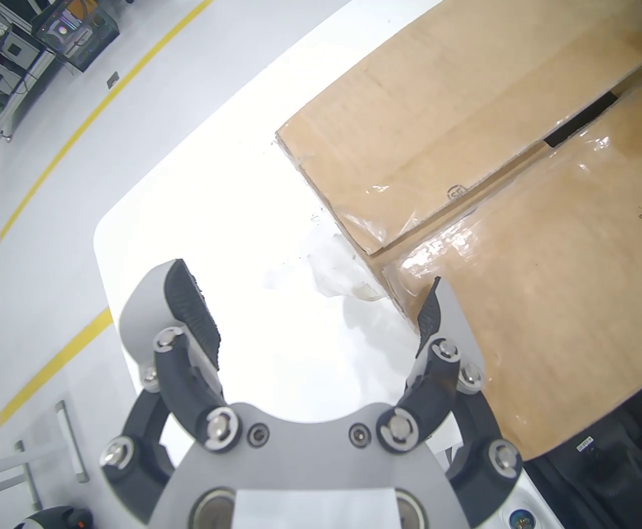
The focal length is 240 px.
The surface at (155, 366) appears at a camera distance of 82mm.
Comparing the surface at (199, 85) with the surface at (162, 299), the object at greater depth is the surface at (199, 85).
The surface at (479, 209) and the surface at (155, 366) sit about 163mm from each other.
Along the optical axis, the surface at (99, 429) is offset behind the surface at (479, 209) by 1045mm.
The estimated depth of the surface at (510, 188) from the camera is 119mm.
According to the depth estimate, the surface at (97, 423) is 1178mm from the camera.
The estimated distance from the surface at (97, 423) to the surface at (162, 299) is 1754mm.
